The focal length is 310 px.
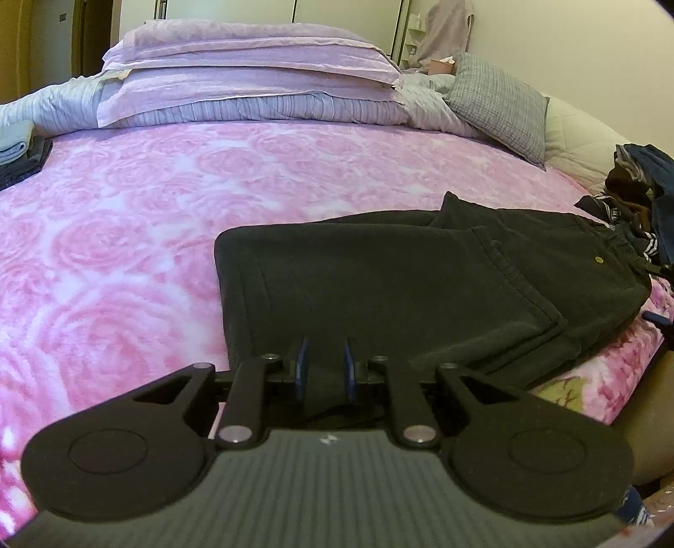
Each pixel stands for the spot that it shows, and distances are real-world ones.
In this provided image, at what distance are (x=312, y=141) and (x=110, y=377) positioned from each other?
54.7 centimetres

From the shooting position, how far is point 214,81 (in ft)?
1.901

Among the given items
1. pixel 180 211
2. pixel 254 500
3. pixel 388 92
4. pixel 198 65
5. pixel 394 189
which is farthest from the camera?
pixel 388 92

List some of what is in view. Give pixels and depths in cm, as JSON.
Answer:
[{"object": "grey checked pillow", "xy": [501, 106], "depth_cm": 83.7}, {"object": "pink rose-patterned blanket", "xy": [127, 236], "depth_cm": 27.7}]

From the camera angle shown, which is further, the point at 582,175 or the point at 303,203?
the point at 582,175

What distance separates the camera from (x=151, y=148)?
490mm

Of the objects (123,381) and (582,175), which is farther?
(582,175)

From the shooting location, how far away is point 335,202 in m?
0.401

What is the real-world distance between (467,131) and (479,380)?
1.008m

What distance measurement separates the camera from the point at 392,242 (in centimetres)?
26.3

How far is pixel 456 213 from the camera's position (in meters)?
0.331

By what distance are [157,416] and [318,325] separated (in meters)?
0.136

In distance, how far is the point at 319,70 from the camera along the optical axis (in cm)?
63.0

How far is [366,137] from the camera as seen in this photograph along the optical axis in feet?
2.205

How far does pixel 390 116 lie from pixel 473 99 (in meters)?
0.343

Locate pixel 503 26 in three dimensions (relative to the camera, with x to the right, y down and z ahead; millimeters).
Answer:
(899, -1253, 1069)

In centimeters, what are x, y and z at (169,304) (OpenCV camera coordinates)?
(-11.6, 2.3, 21.5)

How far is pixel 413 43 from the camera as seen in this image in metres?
1.656
